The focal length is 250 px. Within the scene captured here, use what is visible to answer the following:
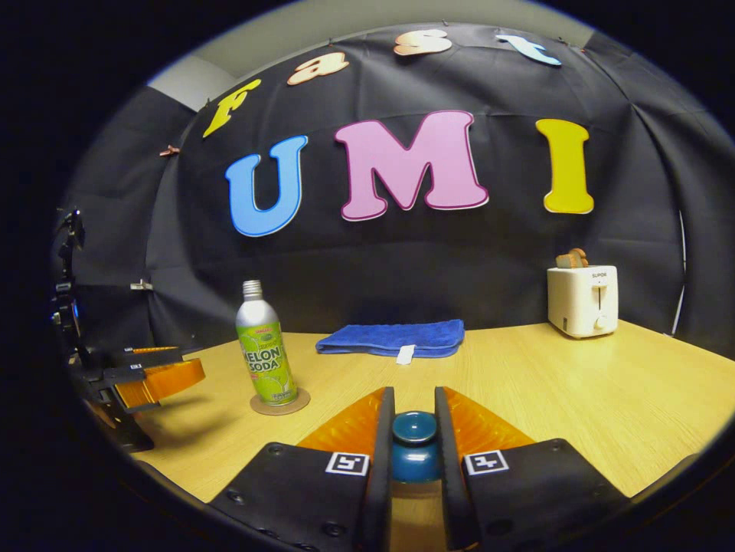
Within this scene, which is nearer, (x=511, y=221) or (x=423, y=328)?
(x=511, y=221)

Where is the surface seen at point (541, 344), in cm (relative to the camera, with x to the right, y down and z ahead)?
(38.0, 17.5, 42.3)

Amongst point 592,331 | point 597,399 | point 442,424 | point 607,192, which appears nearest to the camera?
point 442,424

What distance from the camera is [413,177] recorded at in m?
0.581

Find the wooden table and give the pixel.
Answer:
[610, 399]

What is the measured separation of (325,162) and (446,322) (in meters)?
0.632

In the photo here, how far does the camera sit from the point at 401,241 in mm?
642

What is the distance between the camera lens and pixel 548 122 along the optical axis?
1.323 ft

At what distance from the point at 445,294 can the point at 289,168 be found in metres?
0.632

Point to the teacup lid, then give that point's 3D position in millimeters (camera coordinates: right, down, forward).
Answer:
(414, 444), at (17, 88, 87)

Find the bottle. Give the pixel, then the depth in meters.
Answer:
[265,348], 0.304 meters

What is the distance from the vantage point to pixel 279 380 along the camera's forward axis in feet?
1.015

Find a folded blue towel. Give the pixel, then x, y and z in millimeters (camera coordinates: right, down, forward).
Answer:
(393,337), at (63, 181, 612)

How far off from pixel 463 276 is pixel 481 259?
71 millimetres

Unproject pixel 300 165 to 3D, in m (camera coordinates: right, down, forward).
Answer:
(-0.215, -0.371, 0.651)

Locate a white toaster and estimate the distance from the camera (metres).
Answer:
[584,301], 0.361 metres

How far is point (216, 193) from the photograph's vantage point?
0.737m

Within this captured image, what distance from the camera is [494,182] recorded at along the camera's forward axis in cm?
52.8

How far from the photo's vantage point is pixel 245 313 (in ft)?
0.997

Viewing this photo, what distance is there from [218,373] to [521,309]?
0.823 meters

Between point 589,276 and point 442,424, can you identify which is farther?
point 589,276

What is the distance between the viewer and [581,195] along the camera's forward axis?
0.442 meters
